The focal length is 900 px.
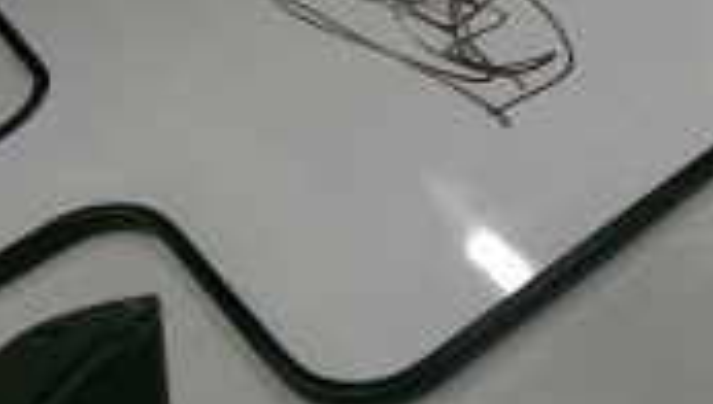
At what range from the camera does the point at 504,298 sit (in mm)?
162

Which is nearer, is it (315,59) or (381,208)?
(381,208)

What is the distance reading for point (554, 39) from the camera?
0.208 metres

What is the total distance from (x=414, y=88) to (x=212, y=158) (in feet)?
0.155

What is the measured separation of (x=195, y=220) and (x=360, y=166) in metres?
0.036

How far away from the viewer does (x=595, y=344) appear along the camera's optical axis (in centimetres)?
15.4

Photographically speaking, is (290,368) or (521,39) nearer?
(290,368)

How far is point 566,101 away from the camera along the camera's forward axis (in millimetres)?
194

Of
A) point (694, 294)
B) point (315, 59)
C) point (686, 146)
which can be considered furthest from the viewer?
point (315, 59)

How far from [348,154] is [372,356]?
5.3 centimetres

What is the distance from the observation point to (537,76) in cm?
20.1

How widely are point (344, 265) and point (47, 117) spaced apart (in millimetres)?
93

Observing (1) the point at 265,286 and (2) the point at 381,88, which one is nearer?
(1) the point at 265,286

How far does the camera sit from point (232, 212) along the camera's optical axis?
0.192 metres

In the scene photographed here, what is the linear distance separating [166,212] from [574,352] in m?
0.091

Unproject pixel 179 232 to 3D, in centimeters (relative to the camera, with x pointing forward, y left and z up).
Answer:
(19.1, 3.5, -0.7)

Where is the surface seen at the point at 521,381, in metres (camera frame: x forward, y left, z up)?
(0.153, -0.029, -0.031)

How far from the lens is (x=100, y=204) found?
0.201 metres

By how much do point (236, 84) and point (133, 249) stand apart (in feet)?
0.164

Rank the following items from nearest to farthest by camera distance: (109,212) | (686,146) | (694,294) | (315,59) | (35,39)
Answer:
(694,294) → (686,146) → (109,212) → (315,59) → (35,39)

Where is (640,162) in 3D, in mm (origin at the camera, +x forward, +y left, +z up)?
(177, -58, 8)

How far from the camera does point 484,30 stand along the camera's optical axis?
216mm

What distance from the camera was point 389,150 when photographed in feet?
0.639
